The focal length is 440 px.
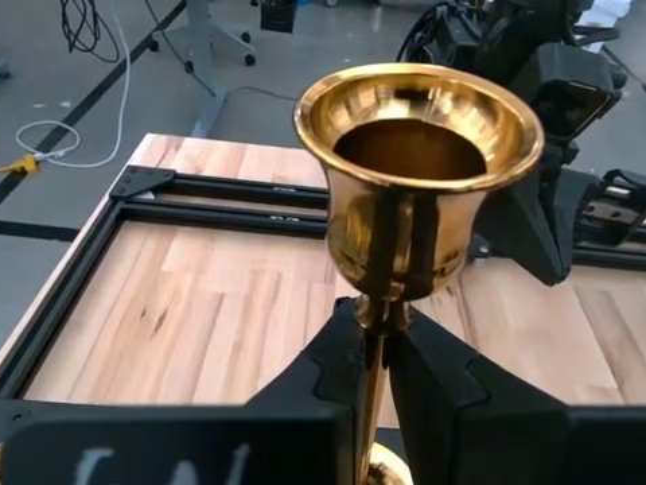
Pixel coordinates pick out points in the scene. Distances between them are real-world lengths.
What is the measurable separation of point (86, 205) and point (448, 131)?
1.944 metres

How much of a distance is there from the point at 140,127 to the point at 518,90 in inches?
88.70

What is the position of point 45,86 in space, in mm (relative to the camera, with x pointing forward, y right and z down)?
(2418, -1513, -848)

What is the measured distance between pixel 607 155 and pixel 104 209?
2775 millimetres

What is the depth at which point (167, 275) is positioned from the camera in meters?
0.458

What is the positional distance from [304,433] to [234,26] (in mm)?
3655

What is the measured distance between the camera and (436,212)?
69 millimetres

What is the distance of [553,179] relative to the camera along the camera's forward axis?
0.877 ft

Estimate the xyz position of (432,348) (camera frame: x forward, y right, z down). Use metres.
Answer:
(0.076, 0.019, 0.019)

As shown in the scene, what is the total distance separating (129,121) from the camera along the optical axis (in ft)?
7.387

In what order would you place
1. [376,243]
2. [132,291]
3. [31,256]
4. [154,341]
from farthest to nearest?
[31,256], [132,291], [154,341], [376,243]

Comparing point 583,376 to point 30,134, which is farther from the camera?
point 30,134

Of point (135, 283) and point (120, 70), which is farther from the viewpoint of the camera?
point (120, 70)

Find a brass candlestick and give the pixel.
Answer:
(415, 177)

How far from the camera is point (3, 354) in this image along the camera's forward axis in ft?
1.225

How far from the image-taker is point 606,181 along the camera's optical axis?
0.289 m

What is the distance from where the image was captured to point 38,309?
1.299 feet

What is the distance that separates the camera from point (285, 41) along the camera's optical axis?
323.4 cm
